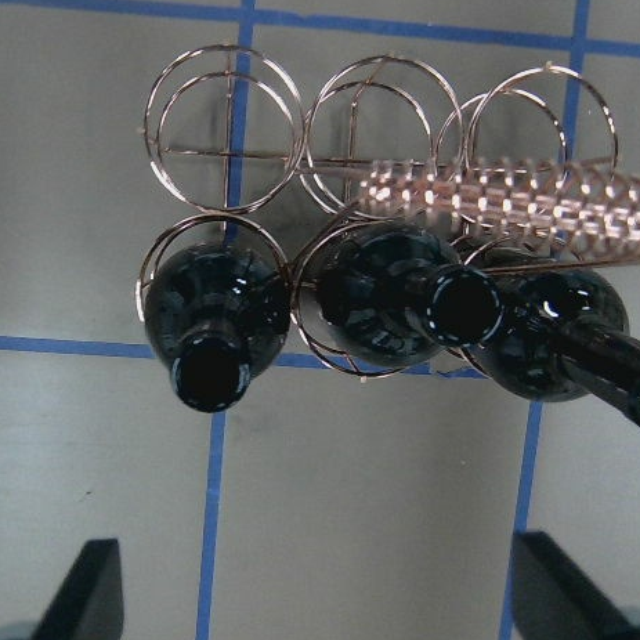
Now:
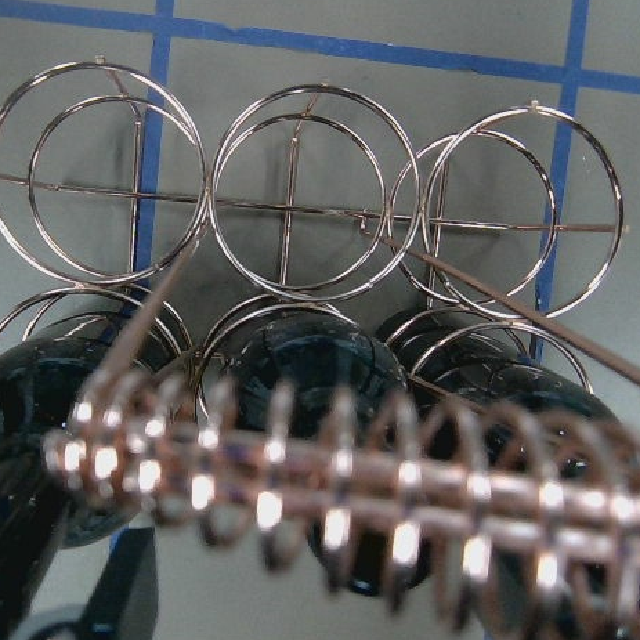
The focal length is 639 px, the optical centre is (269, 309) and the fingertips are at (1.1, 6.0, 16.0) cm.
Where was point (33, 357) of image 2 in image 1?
[191, 257]
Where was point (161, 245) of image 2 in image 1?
[248, 193]
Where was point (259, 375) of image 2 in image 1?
[353, 266]
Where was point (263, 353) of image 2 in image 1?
[354, 250]
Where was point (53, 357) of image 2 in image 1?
[205, 254]
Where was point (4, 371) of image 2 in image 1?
[173, 269]
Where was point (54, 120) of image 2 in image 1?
[174, 95]
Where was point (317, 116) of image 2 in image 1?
[377, 83]
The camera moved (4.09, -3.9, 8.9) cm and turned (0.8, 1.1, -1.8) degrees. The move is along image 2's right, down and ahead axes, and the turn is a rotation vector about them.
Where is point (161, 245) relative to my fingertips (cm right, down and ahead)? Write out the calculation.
Match in image 1: (248, 193)
Lens distortion: small
Without the rotation = (248, 193) rotated by (-0.8, -1.1, 1.8) degrees = (239, 201)
Shift in x = 239 - 161 = 78 px
Pixels from centre = 239 - 269 = -30 px
Depth = (focal length * move right - pixels from centre * move ahead) / shift = (639 * 4.09 - (-30) * 8.9) / 78 = (2613.51 - (-267)) / 78 = 2880.51 / 78 = 36.9 cm
Right of the camera = (x - centre x) * depth / focal length = (161 - 269) * 36.9 / 639 = -6.2 cm
Down from the camera = (y - centre y) * depth / focal length = (245 - 309) * 36.9 / 639 = -3.7 cm
From the fingertips = (right, down, depth) - fingertips = (-6.2, -3.7, 36.9) - (1.1, 6.0, 16.0) = (-7.3, -9.7, 20.9) cm
Between the fingers? no
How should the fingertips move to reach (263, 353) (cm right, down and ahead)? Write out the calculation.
Match in image 1: (354, 250)
Lens distortion: small
Without the rotation = (354, 250) rotated by (-0.8, -1.1, 1.8) degrees = (343, 262)
Shift in y = 262 - 353 = -91 px
Pixels from centre = 262 - 309 = -47 px
Depth = (focal length * move down - pixels from centre * move ahead) / shift = (639 * (-3.9) - (-47) * 8.9) / (-91) = (-2492.1 - (-418.3)) / (-91) = -2073.8 / (-91) = 22.8 cm
Right of the camera = (x - centre x) * depth / focal length = (263 - 269) * 22.8 / 639 = -0.2 cm
Down from the camera = (y - centre y) * depth / focal length = (353 - 309) * 22.8 / 639 = 1.6 cm
From the fingertips = (right, down, depth) - fingertips = (-0.2, 1.6, 22.8) - (1.1, 6.0, 16.0) = (-1.3, -4.4, 6.8) cm
Between the fingers? no
